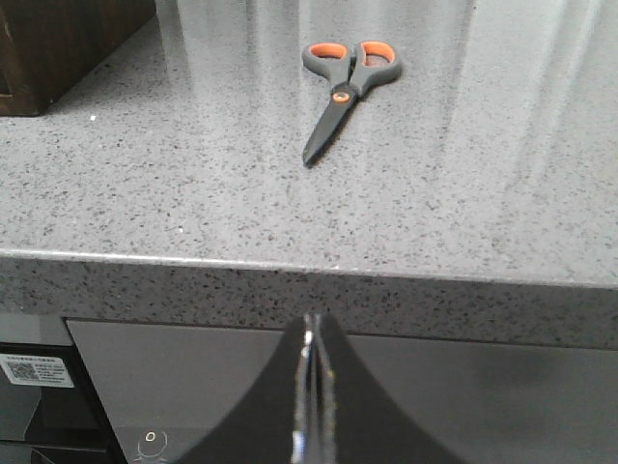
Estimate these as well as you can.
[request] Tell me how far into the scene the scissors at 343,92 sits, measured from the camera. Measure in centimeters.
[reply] approximately 32.6 cm
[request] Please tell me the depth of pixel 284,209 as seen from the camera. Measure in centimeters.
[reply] approximately 23.1 cm
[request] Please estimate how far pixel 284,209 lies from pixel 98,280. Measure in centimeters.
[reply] approximately 8.9 cm
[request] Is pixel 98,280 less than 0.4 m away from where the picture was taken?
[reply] yes
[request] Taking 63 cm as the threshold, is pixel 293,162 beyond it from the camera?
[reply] no
